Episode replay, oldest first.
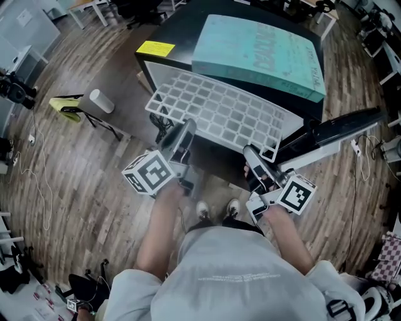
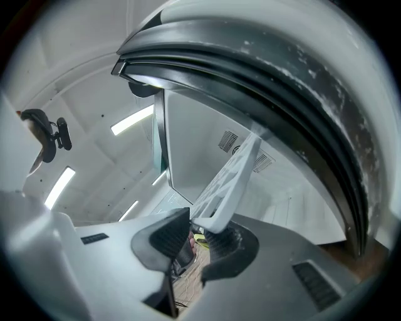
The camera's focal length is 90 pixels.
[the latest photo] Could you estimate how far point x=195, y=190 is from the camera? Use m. I'd estimate 0.38 meters.
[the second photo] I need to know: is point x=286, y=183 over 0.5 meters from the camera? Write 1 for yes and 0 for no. 0
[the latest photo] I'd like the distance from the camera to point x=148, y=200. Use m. It's about 3.57 meters away.
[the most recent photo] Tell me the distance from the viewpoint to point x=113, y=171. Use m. Looks like 2.26 meters.
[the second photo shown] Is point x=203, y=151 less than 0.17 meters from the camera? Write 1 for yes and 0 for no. 0
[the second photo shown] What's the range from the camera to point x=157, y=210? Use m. It's roughly 3.44 meters from the lens.
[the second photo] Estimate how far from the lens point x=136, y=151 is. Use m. Depth: 2.70 meters.
